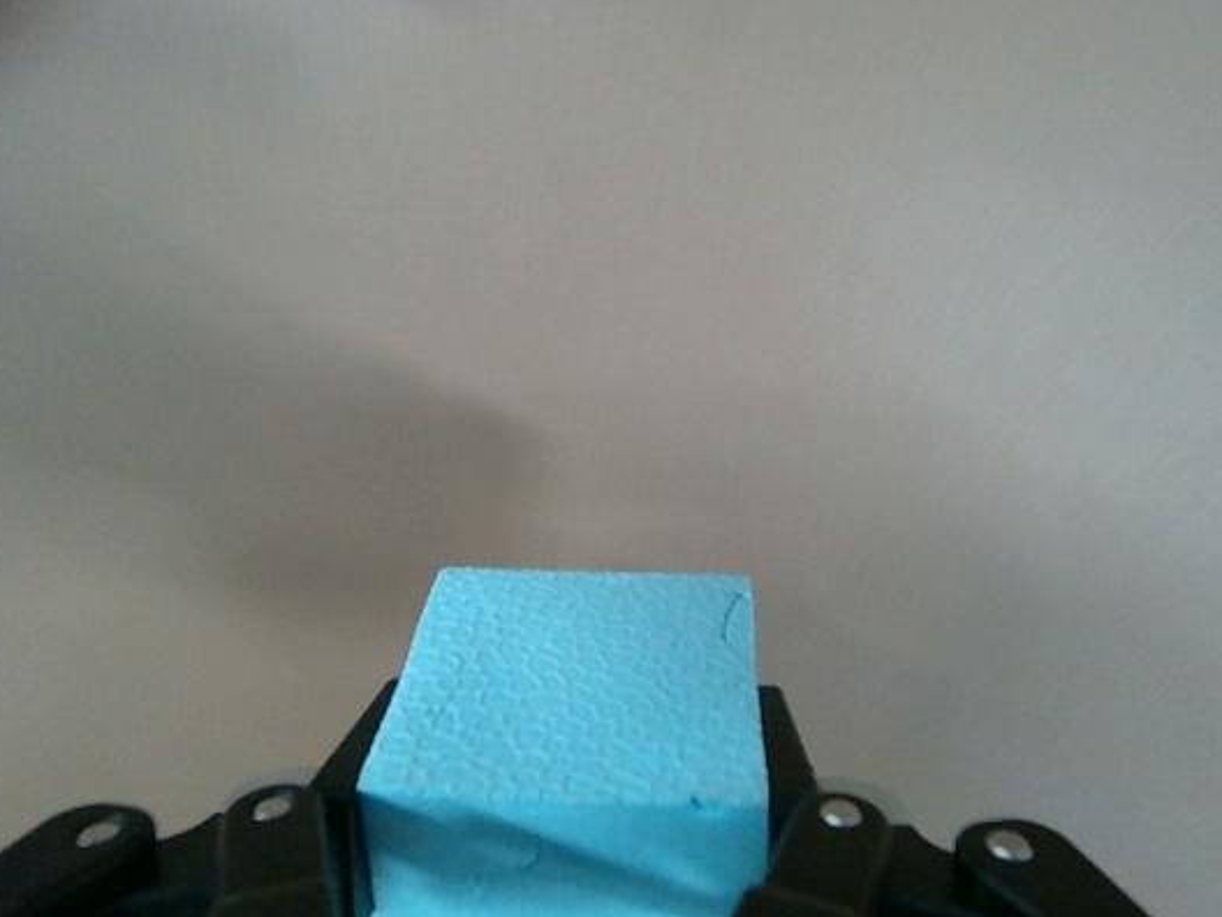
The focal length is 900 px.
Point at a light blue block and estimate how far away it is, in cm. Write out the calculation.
Location: (563, 781)
Opposite edges: (364, 765), (764, 765)
Apparent size = 764 − 364 = 400 px
Real size ≈ 5.6 cm
Distance = focal length × real size / apparent size = 900 × 5.6 / 400 = 12.6 cm
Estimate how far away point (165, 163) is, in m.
0.229
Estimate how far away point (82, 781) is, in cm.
26.9
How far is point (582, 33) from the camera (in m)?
0.229
